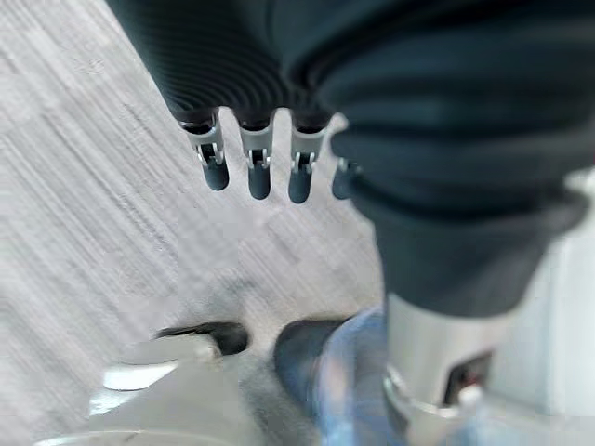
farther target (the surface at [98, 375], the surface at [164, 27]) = surface at [98, 375]
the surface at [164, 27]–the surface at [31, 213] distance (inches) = 23.1
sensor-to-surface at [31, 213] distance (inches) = 18.7
